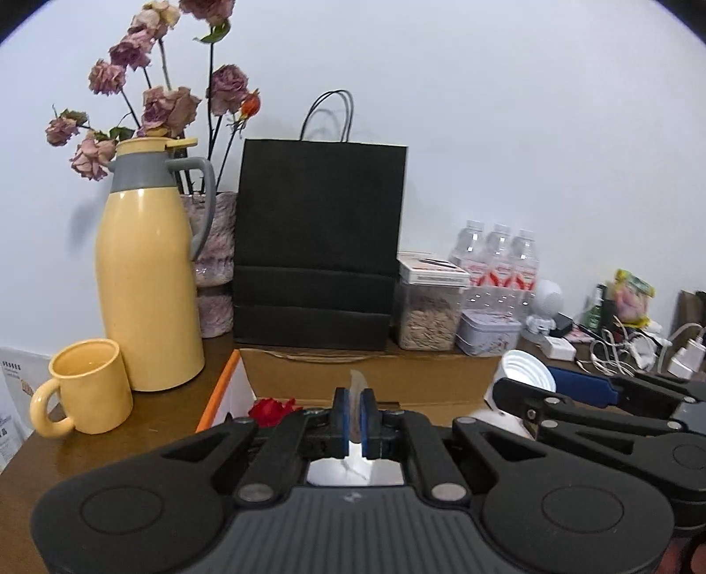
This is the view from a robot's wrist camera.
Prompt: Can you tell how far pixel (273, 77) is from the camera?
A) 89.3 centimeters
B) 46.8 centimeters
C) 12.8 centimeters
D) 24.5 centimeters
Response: B

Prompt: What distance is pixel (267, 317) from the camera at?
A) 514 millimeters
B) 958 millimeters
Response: A

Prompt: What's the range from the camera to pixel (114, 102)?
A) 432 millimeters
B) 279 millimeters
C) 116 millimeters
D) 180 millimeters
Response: A

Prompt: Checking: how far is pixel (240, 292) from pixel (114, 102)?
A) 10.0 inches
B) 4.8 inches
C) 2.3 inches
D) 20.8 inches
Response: D

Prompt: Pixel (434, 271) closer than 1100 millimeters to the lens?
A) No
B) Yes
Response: B

